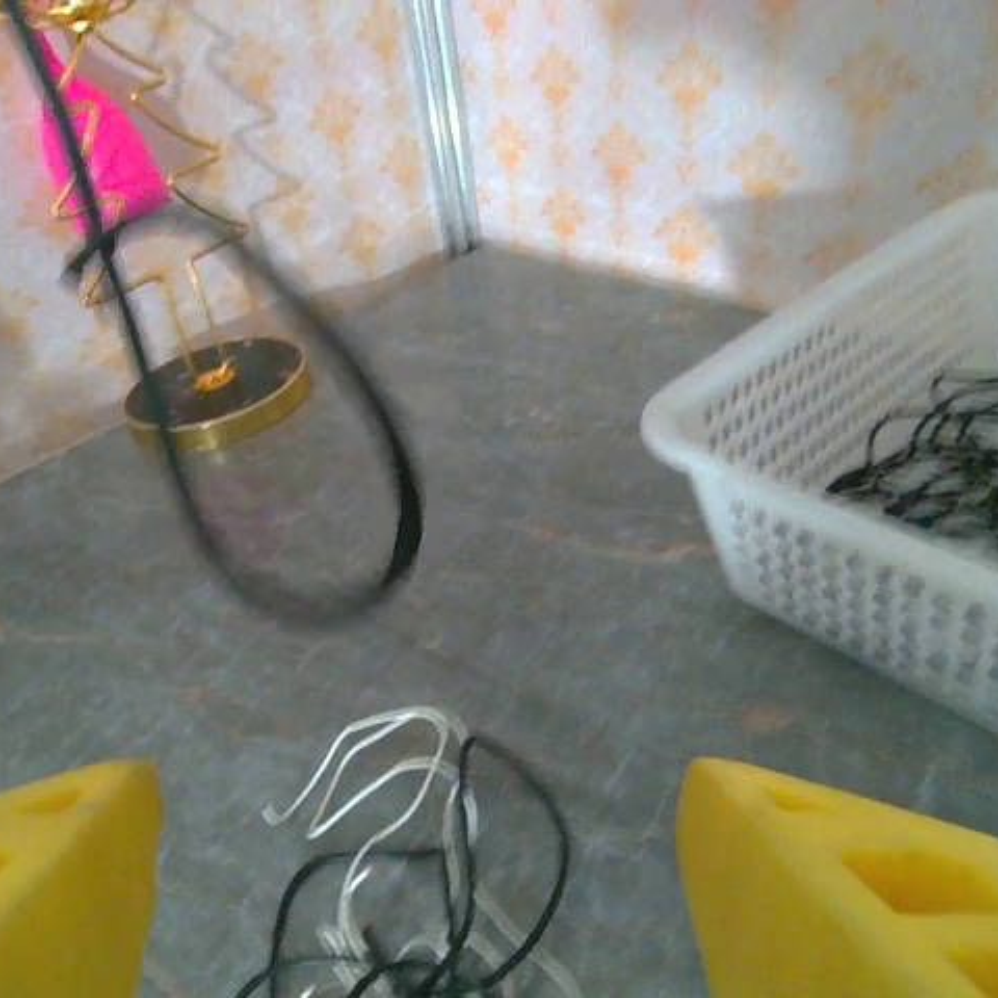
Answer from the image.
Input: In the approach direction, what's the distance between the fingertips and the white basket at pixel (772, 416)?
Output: 309mm
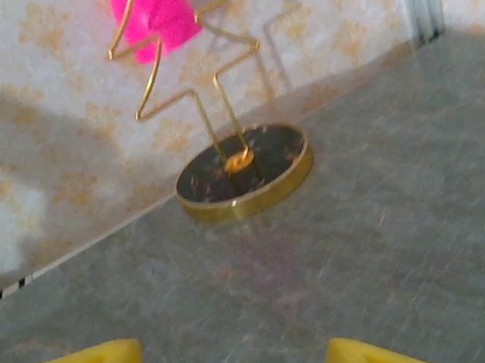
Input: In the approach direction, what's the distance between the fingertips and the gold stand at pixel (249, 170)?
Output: 380mm
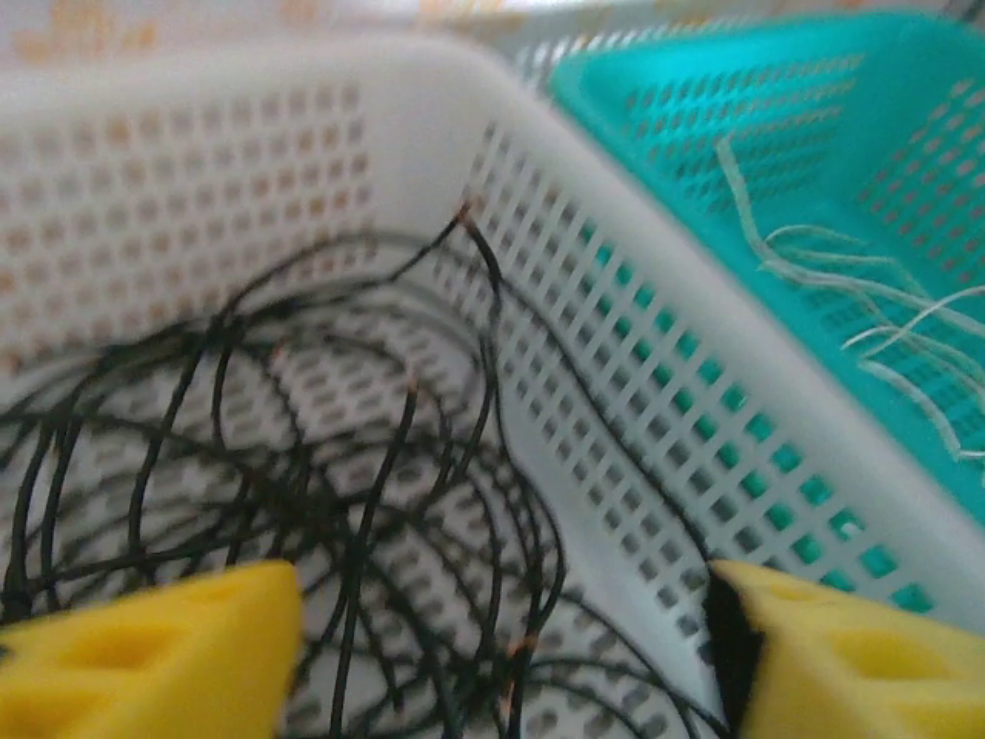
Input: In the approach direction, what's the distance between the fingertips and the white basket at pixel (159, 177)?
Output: 156mm
